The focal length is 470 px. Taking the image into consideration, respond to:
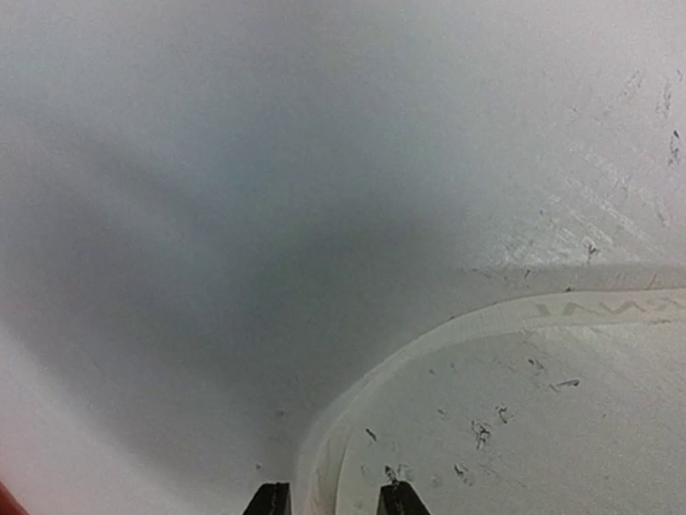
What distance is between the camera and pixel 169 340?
0.393 feet

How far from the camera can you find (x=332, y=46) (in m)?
0.10

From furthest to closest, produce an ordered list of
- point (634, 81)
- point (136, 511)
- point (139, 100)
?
point (136, 511)
point (139, 100)
point (634, 81)

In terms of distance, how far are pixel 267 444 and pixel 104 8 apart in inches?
5.26

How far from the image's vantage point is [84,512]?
0.14 m

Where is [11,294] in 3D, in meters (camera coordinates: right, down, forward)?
(-0.117, 0.012, 0.135)

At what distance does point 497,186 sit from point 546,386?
4.7 centimetres

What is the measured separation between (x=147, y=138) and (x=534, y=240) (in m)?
0.10

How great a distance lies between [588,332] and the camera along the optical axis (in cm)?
9.5

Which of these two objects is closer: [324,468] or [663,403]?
[663,403]

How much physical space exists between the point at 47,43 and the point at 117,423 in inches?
4.91

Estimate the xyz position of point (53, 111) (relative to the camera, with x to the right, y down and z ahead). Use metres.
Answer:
(-0.089, -0.046, 0.119)

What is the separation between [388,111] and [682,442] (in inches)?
4.42

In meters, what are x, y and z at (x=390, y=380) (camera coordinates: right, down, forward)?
(0.011, 0.029, 0.107)

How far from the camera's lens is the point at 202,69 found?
0.350 ft

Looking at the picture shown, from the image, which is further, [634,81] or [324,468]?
[324,468]

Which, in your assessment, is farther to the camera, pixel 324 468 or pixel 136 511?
pixel 136 511

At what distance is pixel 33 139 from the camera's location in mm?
123

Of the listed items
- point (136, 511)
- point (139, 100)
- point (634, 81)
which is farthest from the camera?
point (136, 511)

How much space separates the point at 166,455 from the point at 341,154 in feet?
0.34

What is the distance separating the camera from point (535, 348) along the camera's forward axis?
9.8cm

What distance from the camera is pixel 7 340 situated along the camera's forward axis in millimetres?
139

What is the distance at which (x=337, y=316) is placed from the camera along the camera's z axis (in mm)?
108
